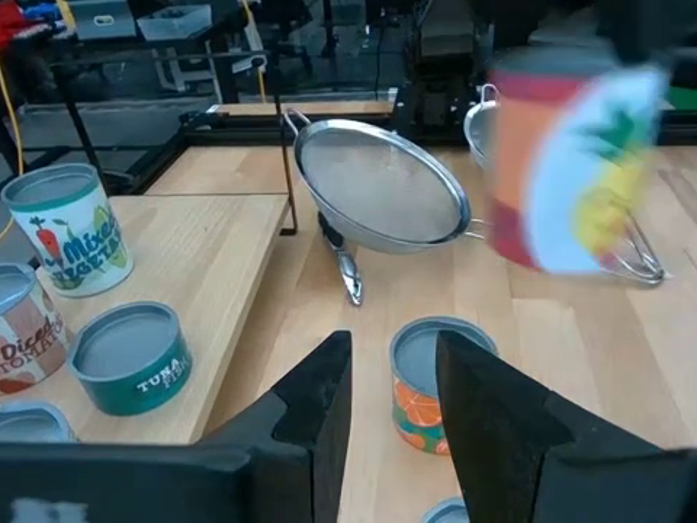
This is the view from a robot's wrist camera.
The longest visible dimension of the can at pixel (x=55, y=198) is 4.0in.
From the lens, the can at pixel (x=55, y=198) is about 13.0in away.
